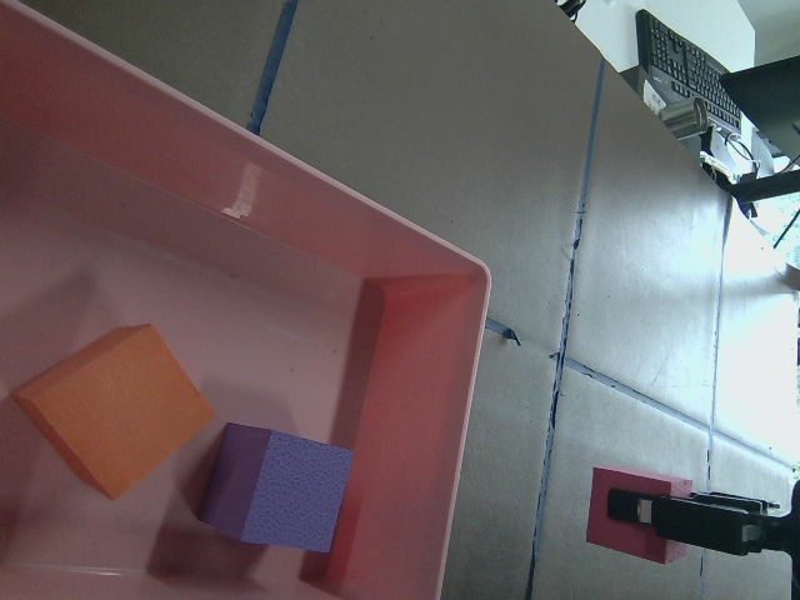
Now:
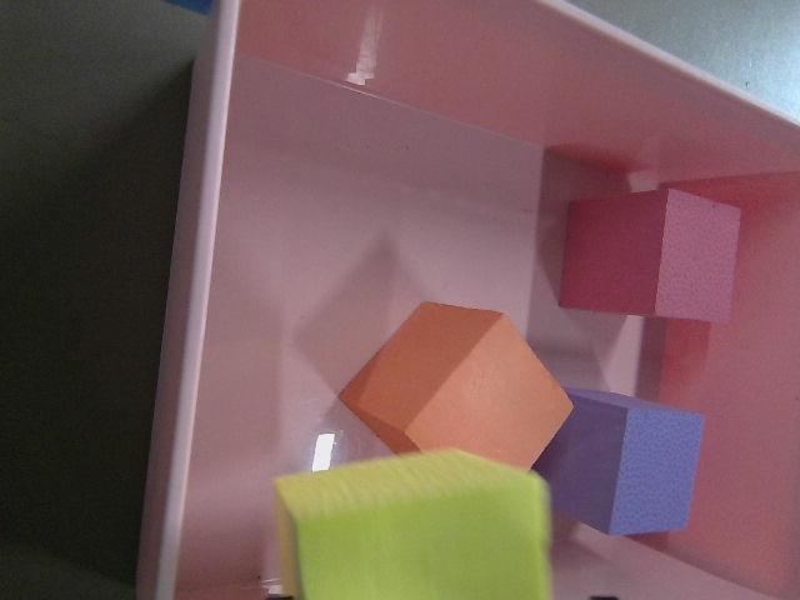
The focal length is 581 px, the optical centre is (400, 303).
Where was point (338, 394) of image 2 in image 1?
[11, 391]
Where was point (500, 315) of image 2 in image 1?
[149, 326]
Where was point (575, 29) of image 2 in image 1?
[207, 121]
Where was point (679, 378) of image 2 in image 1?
[367, 438]
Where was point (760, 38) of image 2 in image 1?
[464, 191]
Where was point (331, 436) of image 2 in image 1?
out of view
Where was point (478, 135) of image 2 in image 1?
[191, 209]
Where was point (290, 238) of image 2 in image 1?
out of view
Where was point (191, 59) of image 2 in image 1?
out of view
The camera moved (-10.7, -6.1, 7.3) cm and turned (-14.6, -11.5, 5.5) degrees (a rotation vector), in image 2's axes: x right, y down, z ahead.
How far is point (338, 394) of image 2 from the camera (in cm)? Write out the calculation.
In image 1: (11, 391)
Lens distortion: small
With the camera's turn undone = (11, 391) rotated by (14.6, 11.5, -5.5) degrees = (167, 268)
Parallax in x = 167 − 338 = -171 px
Pixels from centre = 167 − 400 = -233 px
Depth = (focal length × move right − pixels from centre × move ahead) / parallax = (581 × (-10.7) − (-233) × 7.3) / (-171) = (-6216.7 − (-1700.9)) / (-171) = -4515.8 / (-171) = 26.4 cm
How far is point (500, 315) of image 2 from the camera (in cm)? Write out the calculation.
In image 1: (149, 326)
Lens distortion: small
With the camera's turn undone = (149, 326) rotated by (14.6, 11.5, -5.5) degrees = (271, 197)
Parallax in x = 271 − 500 = -229 px
Pixels from centre = 271 − 400 = -129 px
Depth = (focal length × move right − pixels from centre × move ahead) / parallax = (581 × (-10.7) − (-129) × 7.3) / (-229) = (-6216.7 − (-941.7)) / (-229) = -5275 / (-229) = 23.0 cm
